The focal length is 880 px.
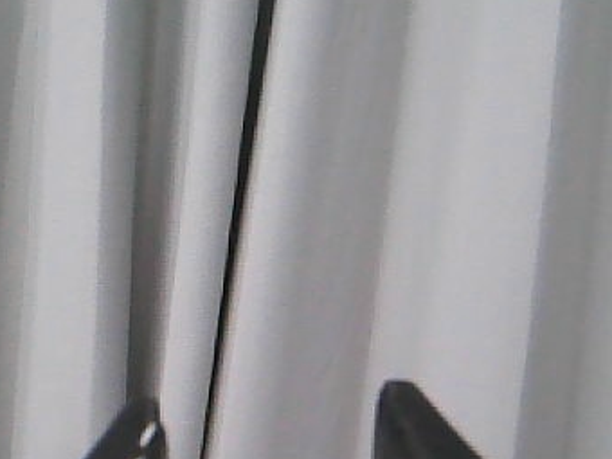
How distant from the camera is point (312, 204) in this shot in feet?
2.163

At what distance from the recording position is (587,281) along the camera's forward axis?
0.707 meters

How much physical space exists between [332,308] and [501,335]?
0.417 ft

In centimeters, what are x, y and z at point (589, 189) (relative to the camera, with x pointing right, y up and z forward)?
(21.6, 3.0, 69.1)

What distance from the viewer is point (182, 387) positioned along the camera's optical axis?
663 millimetres

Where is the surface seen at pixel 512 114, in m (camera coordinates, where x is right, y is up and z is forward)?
(0.148, 0.083, 0.647)

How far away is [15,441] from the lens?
2.286ft

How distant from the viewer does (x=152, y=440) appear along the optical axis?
9.7 cm

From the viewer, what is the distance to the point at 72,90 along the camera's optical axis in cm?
63.4

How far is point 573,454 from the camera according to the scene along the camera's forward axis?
0.731m

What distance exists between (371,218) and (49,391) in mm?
280

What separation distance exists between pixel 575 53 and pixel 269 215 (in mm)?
249

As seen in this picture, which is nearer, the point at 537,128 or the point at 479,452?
the point at 537,128

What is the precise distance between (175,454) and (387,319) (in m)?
0.193

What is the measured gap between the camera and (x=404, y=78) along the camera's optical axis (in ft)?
2.199

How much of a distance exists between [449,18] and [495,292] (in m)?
0.205

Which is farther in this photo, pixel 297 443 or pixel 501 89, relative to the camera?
pixel 297 443

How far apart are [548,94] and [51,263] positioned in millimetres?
382

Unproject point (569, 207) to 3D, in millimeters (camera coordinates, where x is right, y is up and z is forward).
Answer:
(197, 16, 675)

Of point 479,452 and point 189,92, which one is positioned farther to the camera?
point 479,452

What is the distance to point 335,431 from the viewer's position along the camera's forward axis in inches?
28.02
